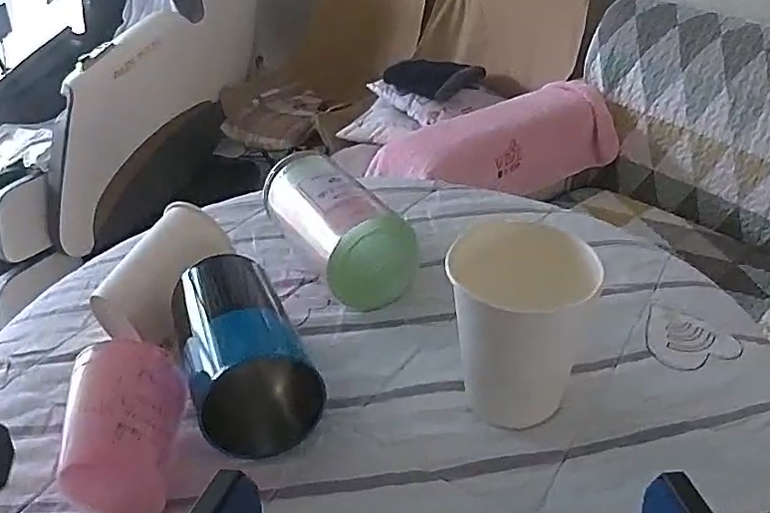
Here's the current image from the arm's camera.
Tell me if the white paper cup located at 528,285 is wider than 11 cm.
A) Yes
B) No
B

